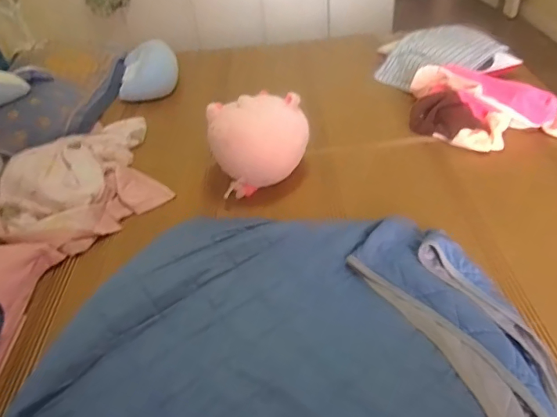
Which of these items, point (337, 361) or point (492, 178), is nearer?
point (337, 361)

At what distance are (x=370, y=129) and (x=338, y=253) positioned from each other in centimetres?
53.5

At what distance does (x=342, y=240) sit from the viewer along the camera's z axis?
3.330 feet

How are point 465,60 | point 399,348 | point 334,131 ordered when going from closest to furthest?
1. point 399,348
2. point 334,131
3. point 465,60

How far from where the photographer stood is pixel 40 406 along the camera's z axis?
31.33 inches

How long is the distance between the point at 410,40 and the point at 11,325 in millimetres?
1467

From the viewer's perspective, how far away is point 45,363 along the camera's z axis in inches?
33.08

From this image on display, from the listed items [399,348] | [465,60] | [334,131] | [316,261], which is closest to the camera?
[399,348]

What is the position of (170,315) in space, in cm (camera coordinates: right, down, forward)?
(-21.5, 21.6, 93.6)

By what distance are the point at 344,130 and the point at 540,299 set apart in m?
0.721

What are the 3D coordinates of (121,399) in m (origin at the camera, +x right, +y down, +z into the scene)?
(-0.269, 0.330, 0.810)

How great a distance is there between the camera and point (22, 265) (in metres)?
1.018

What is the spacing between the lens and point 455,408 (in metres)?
0.727

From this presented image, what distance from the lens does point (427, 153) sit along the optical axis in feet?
4.254

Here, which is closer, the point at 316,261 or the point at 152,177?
the point at 316,261

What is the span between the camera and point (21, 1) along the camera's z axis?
2306 millimetres

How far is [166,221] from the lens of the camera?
1.165 metres

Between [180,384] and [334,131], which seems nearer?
[180,384]

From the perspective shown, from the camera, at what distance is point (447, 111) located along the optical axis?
1.318m

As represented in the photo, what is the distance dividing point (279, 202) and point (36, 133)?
82.9 cm

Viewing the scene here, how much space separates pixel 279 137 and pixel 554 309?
701 mm

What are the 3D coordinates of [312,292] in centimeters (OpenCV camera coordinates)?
(7.1, 17.4, 95.3)

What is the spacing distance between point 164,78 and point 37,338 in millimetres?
1070
